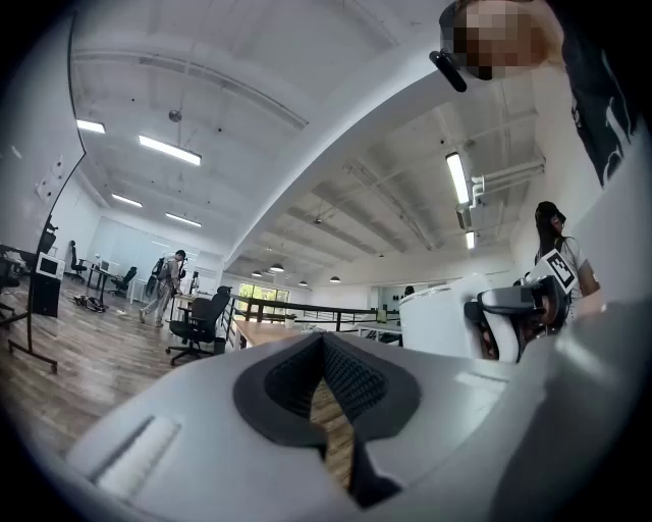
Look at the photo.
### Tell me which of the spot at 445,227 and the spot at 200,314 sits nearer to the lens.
the spot at 200,314

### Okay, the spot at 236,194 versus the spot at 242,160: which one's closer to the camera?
the spot at 242,160

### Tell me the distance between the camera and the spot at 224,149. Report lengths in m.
2.53 m

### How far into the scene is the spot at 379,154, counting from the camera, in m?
2.46 m

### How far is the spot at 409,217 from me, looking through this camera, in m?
3.98 m

